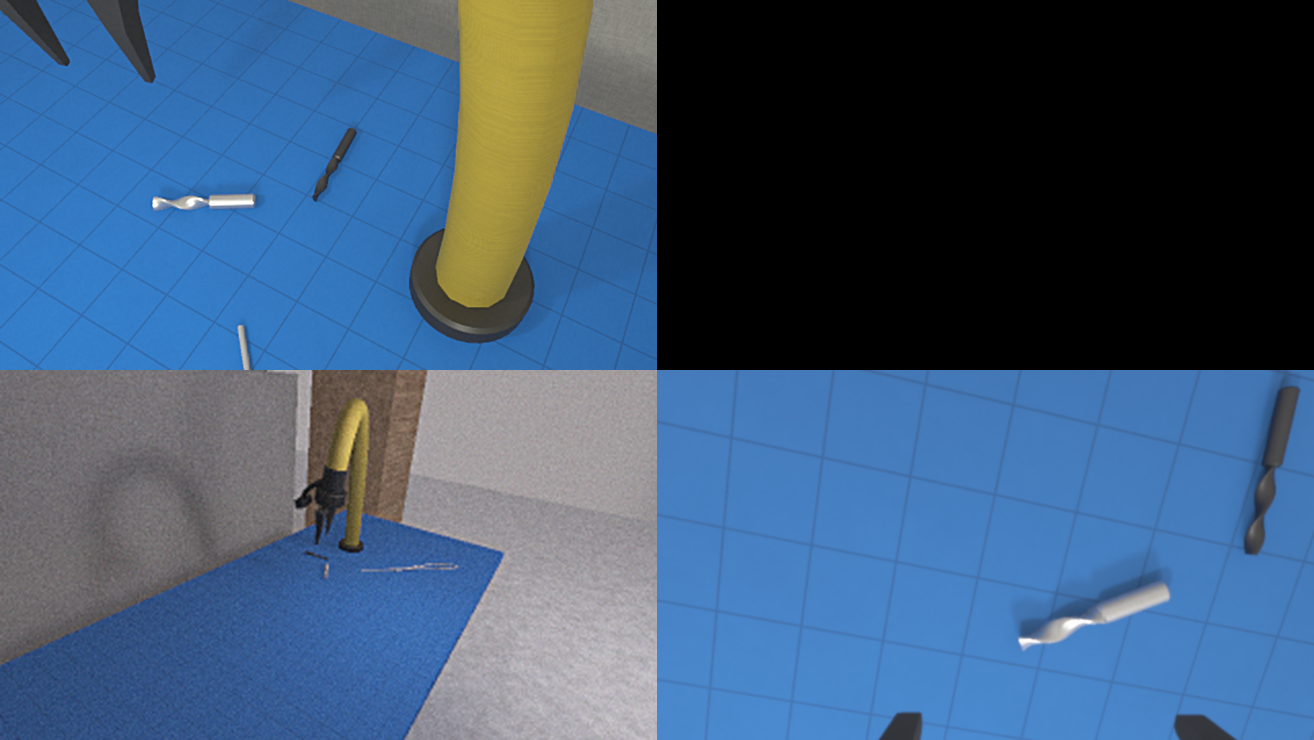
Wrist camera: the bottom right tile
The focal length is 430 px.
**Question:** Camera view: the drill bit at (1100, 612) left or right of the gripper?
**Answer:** The answer is right.

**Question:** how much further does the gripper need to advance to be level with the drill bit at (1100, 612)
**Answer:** The drill bit at (1100, 612): 12.4 centimetres.

